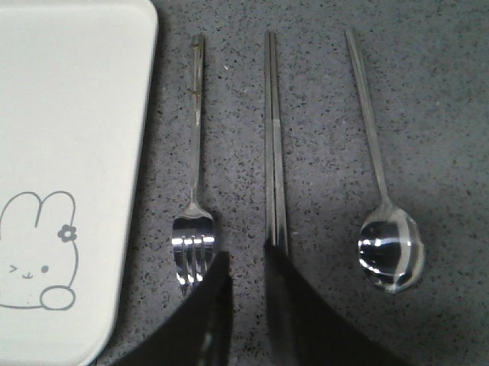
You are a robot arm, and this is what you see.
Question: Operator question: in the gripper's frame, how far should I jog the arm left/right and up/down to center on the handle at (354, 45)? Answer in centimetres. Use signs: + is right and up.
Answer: 7.6, 6.2

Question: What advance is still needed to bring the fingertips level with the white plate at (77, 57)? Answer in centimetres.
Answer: 19.5

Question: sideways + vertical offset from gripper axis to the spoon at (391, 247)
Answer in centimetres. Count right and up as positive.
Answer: 8.1, -4.4

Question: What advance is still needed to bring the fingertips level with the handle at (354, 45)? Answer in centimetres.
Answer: 19.0

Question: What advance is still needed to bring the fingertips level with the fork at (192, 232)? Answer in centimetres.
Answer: 9.3

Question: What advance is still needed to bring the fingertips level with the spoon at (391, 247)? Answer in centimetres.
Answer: 9.0

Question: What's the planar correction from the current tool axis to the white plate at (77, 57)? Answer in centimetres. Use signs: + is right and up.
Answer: -12.6, 5.3

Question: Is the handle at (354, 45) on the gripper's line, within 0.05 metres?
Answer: no

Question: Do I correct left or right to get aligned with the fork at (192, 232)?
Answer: left

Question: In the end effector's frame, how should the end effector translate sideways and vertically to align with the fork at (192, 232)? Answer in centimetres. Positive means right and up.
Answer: -3.2, -3.7

